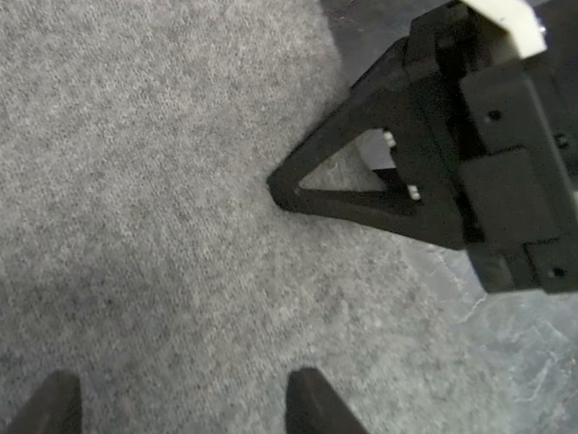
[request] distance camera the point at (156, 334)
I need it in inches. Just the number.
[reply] 6.1
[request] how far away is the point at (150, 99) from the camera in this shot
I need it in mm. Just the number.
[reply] 160
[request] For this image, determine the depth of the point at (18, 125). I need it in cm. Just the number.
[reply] 13.8
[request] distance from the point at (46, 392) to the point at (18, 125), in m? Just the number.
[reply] 0.105
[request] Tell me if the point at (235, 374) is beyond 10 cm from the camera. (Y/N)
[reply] Y
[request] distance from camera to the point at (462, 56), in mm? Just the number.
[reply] 146
